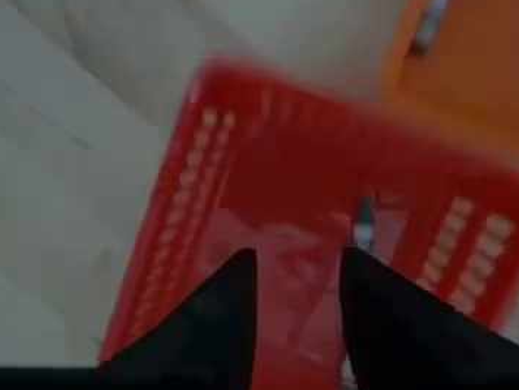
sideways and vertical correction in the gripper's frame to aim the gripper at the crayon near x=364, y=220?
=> The gripper should go 3.1 centimetres to the right and 2.4 centimetres down.
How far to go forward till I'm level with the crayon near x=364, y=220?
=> Around 7.3 centimetres to go.
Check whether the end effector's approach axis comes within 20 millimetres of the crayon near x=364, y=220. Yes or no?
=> No.
